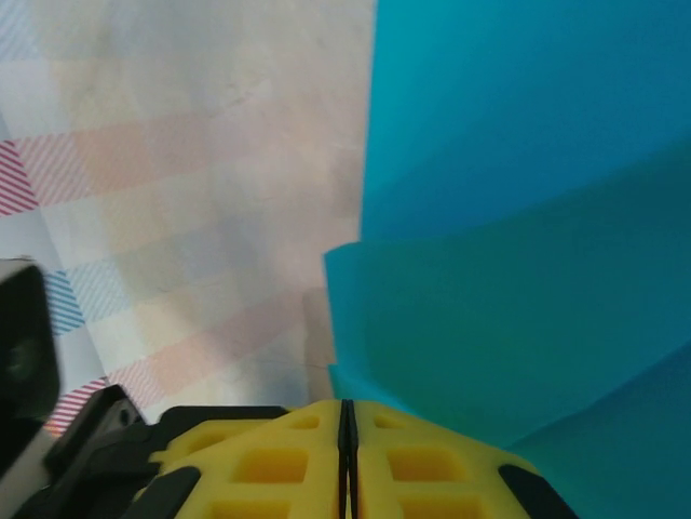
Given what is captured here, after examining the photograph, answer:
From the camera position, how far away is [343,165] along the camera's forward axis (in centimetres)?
9.3

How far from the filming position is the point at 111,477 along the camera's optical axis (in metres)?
0.110

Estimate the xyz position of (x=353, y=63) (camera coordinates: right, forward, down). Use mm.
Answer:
(3, 81, -38)

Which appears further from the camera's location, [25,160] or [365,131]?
[25,160]

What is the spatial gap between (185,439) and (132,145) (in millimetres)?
133

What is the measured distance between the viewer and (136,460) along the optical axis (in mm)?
112

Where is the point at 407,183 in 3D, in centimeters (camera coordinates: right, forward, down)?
(1.3, 8.0, -1.5)

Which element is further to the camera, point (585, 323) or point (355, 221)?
point (355, 221)

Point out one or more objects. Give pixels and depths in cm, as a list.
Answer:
- paper [517, 269]: 6.8 cm

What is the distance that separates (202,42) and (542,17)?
9.5 centimetres

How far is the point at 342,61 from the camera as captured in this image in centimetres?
8.3

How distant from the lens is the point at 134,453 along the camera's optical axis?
114 mm

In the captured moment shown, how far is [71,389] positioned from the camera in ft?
1.974

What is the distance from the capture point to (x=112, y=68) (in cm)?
17.3

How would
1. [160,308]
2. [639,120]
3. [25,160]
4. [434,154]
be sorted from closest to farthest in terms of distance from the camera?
[639,120], [434,154], [160,308], [25,160]

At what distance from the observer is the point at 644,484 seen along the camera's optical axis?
0.066 metres

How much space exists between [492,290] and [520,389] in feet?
0.063

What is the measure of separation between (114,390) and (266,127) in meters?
0.115
